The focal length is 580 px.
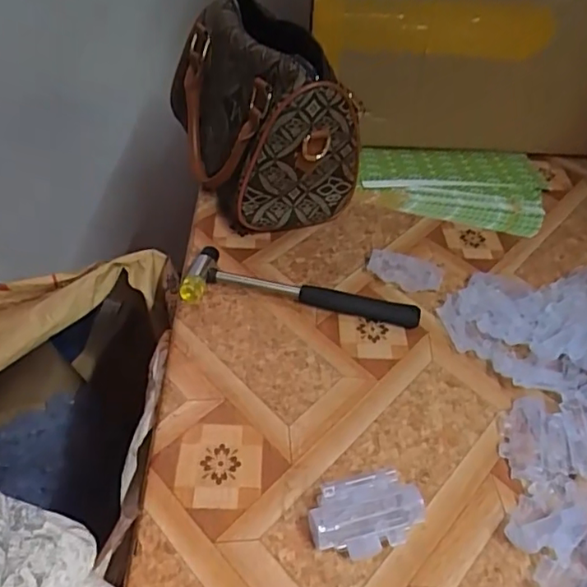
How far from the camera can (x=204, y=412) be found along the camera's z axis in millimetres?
434

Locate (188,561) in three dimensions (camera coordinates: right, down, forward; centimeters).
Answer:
(-6.4, 16.4, 35.2)

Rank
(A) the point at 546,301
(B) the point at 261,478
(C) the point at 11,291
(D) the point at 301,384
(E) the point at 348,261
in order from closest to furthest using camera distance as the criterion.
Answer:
(B) the point at 261,478 → (D) the point at 301,384 → (A) the point at 546,301 → (E) the point at 348,261 → (C) the point at 11,291

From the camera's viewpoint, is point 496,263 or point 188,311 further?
point 496,263

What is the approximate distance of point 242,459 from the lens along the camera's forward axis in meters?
0.406

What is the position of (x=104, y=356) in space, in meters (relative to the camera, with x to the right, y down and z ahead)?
(-0.370, 0.123, 1.130)

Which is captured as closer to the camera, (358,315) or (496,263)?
(358,315)

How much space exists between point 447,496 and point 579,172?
522 mm

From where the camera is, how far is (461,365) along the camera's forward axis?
484 mm

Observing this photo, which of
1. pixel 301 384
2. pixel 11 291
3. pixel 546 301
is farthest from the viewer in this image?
pixel 11 291

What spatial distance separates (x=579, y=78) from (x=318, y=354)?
1.597 feet

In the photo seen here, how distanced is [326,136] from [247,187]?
0.089 meters

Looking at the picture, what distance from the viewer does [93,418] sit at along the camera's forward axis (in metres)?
1.192

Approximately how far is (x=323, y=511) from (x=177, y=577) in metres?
0.096

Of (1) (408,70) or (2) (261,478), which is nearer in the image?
(2) (261,478)

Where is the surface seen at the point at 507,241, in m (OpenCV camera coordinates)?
(0.229, -0.056, 0.617)

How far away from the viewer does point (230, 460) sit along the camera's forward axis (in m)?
0.404

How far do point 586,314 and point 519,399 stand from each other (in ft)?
0.306

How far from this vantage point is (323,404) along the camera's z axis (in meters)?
0.445

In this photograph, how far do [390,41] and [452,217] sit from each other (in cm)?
22.0

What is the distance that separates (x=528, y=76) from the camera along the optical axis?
684 millimetres

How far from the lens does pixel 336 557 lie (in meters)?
0.358

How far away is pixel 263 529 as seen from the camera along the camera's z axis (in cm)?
36.9
